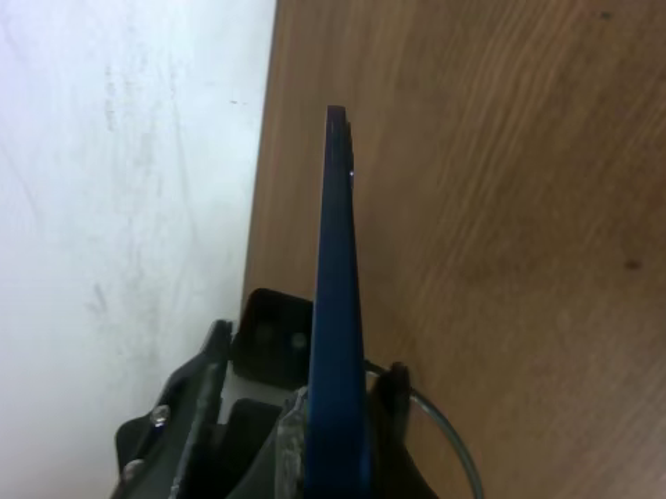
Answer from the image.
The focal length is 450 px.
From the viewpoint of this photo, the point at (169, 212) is 449 mm away.
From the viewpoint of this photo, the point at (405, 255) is 370 mm away.
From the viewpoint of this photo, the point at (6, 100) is 304 mm away.
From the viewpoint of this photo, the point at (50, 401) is 478 mm away.
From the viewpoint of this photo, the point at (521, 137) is 274 mm away.
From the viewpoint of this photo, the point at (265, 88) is 442 mm away.
